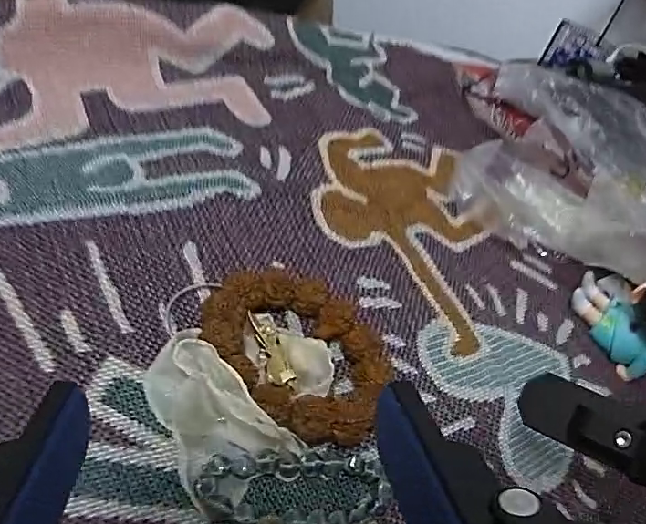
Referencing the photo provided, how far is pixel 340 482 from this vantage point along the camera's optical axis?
0.220 m

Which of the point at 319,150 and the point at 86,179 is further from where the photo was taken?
the point at 319,150

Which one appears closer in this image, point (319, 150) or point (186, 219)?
point (186, 219)

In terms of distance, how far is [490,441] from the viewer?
0.268 meters

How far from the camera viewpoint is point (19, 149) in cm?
27.3

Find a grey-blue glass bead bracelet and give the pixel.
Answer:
[296, 480]

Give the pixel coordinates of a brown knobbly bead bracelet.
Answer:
(347, 339)

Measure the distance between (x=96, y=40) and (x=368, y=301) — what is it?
0.823ft

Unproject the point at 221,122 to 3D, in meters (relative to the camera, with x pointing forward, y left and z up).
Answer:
(0.359, 0.066, 0.092)

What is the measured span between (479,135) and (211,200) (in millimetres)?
297

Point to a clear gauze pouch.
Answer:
[213,408]

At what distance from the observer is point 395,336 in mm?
290

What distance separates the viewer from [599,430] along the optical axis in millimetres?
151

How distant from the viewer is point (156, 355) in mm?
228

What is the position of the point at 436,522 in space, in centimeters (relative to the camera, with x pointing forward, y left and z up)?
(8.4, -2.0, -4.2)

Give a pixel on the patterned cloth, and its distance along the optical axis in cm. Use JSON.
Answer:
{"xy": [78, 120], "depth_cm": 30.7}

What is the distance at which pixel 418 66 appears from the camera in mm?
521

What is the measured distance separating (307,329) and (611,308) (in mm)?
232

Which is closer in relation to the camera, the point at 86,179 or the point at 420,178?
the point at 86,179

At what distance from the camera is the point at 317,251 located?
1.021 ft

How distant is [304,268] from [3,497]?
23.3 cm

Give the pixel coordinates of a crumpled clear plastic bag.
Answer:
(607, 176)
